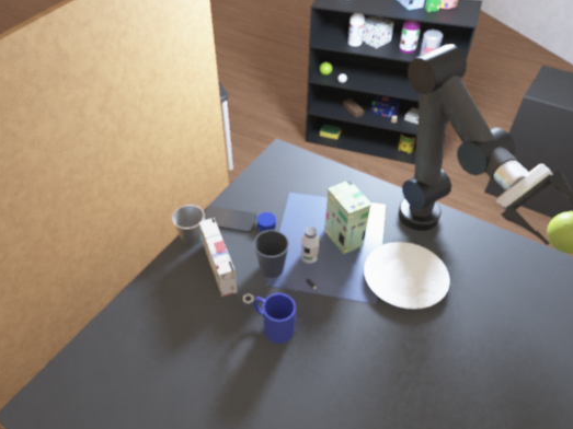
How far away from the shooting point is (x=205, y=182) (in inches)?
74.88

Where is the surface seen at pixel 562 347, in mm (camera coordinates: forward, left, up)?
(1213, -614, -298)

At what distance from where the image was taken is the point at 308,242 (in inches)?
51.38

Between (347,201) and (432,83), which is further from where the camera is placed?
(347,201)

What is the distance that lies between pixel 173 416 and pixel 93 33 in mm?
903

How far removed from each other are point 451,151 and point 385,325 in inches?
70.66

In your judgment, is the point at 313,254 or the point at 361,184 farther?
the point at 361,184

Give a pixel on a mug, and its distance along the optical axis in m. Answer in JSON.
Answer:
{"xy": [277, 311], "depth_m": 1.229}

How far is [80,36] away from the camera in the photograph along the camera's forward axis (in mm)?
1158

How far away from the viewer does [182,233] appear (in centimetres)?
135.6

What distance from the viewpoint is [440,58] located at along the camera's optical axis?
115.1 cm

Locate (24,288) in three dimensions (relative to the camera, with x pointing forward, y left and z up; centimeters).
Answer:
(131.7, 70.6, -20.0)

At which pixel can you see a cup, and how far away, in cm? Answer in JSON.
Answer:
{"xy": [272, 247], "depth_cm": 133.6}

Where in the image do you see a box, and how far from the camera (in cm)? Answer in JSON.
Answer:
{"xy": [218, 257], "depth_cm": 125.1}

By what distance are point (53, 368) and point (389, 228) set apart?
3.076 ft

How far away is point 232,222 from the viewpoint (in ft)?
4.75

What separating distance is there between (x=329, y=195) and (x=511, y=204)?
41.1 centimetres

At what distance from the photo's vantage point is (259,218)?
143.2 centimetres

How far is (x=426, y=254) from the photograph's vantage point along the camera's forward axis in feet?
4.48

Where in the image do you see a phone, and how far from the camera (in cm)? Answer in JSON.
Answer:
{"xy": [231, 219], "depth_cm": 145.5}
